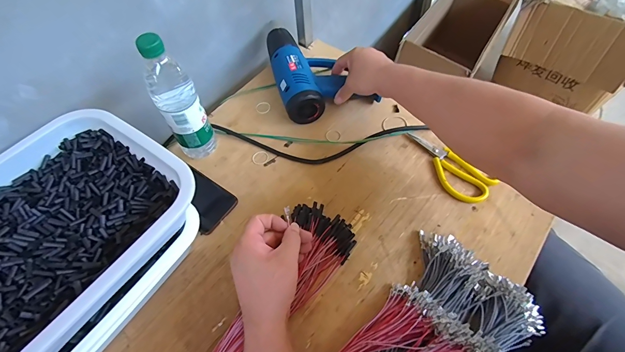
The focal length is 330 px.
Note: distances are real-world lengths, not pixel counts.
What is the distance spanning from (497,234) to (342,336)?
27.6 cm

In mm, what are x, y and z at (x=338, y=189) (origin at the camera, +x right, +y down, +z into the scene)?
(43, 23, 546)

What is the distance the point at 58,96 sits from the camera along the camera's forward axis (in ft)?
1.568

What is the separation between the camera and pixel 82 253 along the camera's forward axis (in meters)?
0.367

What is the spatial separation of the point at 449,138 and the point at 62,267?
481mm

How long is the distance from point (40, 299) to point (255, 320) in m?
0.217

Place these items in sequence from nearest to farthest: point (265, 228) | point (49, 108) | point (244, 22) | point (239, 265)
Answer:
point (239, 265)
point (265, 228)
point (49, 108)
point (244, 22)

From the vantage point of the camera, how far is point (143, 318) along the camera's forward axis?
449 mm

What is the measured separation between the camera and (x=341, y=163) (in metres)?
0.574

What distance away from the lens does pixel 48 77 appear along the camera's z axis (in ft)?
1.514

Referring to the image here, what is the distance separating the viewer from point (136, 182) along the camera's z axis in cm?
42.6

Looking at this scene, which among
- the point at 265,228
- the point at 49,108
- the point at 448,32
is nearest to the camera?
the point at 265,228

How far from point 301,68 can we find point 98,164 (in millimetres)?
362

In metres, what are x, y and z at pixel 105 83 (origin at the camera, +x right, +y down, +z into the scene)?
(-0.328, -0.148, 0.519)

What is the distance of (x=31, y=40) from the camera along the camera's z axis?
43.3cm

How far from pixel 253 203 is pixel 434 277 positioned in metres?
0.295

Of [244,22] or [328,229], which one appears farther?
[244,22]

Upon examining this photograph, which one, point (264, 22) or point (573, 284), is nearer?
point (573, 284)

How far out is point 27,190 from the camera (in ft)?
1.329

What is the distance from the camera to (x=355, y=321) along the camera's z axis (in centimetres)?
43.3

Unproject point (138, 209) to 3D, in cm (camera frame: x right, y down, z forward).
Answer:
(-22.0, 4.3, 41.3)

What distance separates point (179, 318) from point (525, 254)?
1.644 ft

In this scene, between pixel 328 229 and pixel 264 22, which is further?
pixel 264 22
